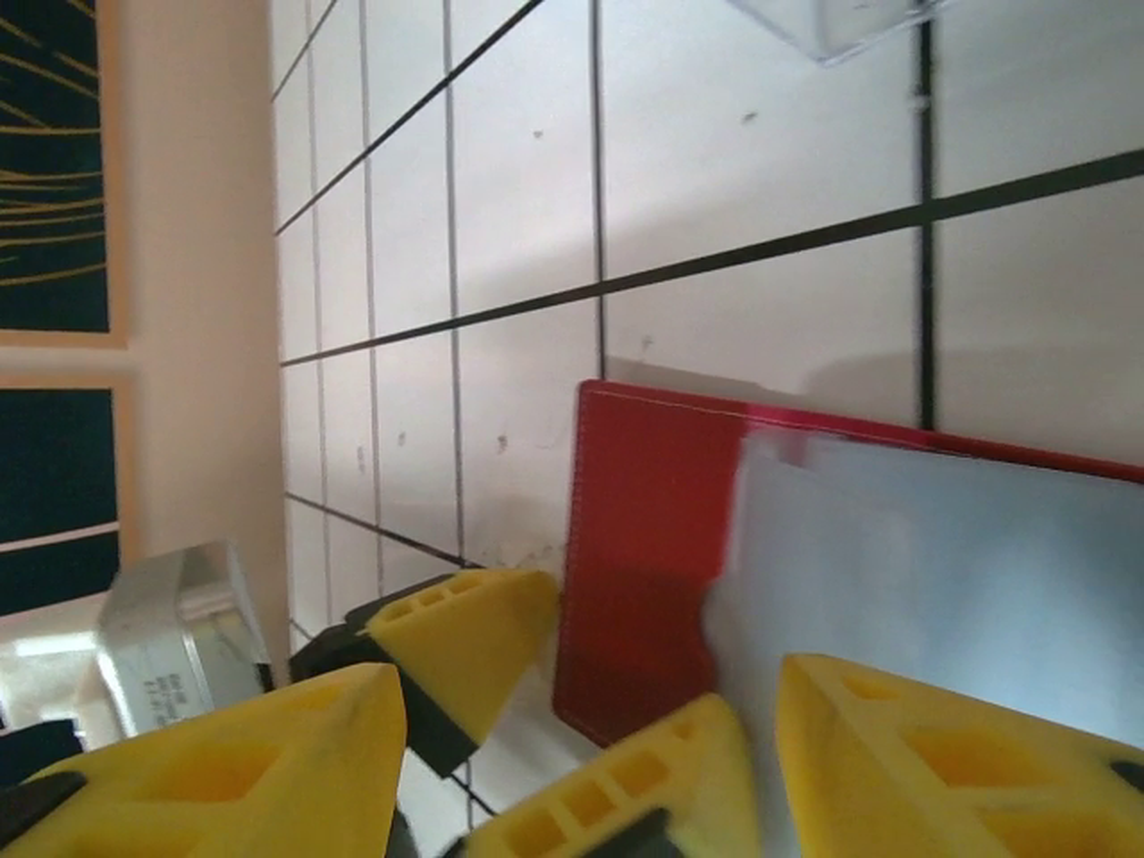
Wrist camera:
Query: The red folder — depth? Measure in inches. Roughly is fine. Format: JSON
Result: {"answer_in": 8}
